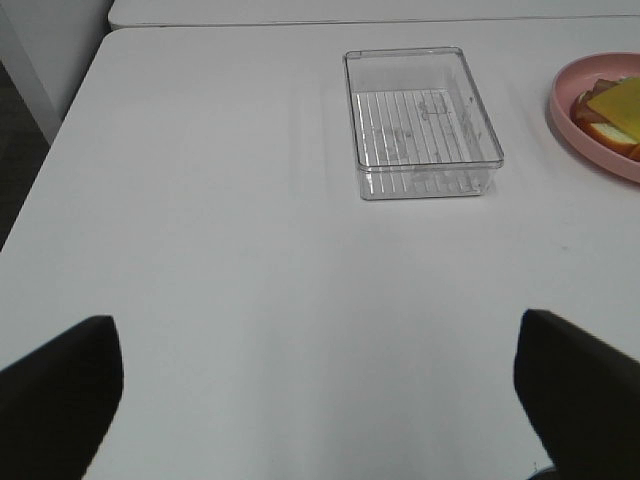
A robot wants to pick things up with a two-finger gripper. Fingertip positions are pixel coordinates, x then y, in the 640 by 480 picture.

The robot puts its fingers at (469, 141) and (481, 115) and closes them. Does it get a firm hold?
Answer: No

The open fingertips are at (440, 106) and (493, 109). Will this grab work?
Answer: Yes

